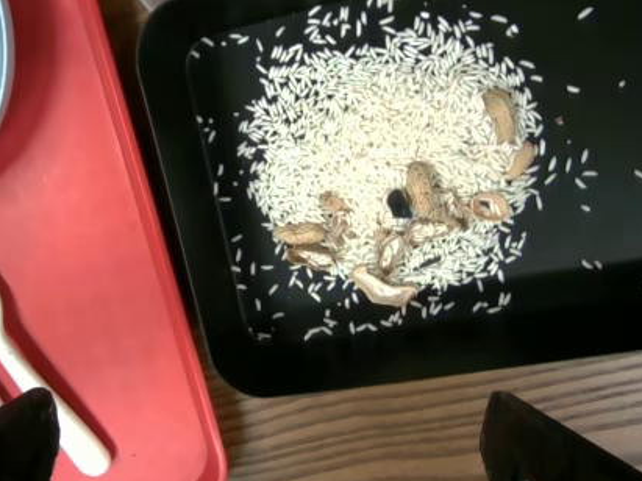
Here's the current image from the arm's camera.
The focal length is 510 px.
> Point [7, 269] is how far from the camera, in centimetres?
27.6 centimetres
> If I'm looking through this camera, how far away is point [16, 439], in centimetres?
7.6 centimetres
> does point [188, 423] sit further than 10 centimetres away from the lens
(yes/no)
yes
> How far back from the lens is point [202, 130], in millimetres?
254 millimetres
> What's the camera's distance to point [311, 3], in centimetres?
23.4 centimetres
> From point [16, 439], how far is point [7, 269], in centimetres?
24.1 centimetres
